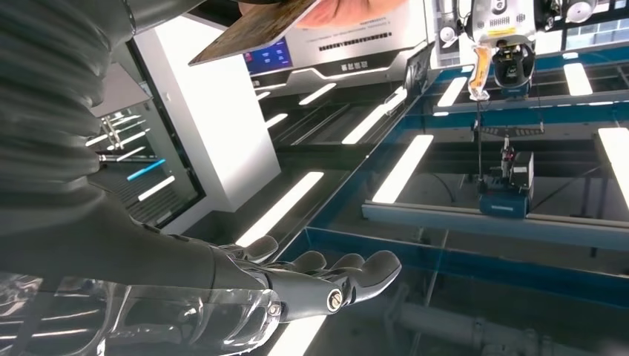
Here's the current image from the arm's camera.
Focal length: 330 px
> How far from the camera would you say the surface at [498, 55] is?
183.0 cm
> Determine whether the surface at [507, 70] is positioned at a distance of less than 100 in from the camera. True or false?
true
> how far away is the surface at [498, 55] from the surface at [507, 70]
11.3 cm
